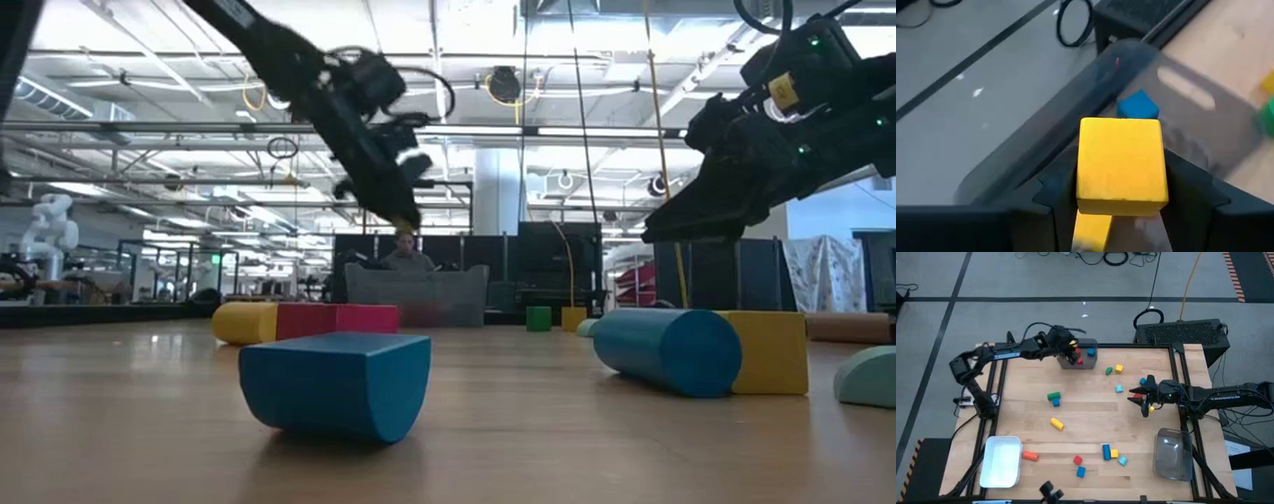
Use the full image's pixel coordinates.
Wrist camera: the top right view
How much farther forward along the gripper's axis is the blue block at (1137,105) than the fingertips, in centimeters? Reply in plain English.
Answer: Counting only the direction the gripper points, the blue block at (1137,105) is ahead of the jaw tips by 13.2 centimeters.
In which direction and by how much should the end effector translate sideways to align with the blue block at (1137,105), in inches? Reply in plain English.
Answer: For the fingers to line up with the blue block at (1137,105), the hand should shift 1.3 inches to the right.
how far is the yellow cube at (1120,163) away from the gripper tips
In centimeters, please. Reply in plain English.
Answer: The separation between the fingertips and the yellow cube at (1120,163) measures 2.6 centimeters.
